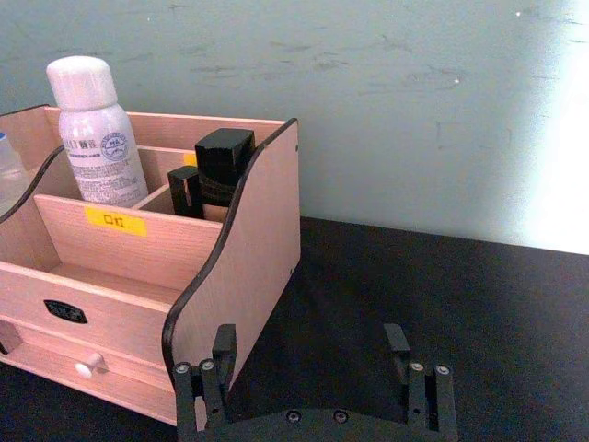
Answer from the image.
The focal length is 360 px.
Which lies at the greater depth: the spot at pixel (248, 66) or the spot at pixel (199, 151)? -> The spot at pixel (248, 66), I'd say.
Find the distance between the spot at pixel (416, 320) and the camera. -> The spot at pixel (416, 320) sits about 283 mm away.
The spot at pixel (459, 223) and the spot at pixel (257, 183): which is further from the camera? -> It's the spot at pixel (459, 223).
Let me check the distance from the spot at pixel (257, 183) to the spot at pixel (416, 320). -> My estimate is 165 mm.
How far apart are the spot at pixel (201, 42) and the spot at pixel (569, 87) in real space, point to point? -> Estimated: 346 mm.
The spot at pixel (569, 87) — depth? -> That's 301 mm.
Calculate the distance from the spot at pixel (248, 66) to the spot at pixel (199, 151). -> It comes to 198 mm.
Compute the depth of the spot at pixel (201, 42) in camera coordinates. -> It's 379 mm away.
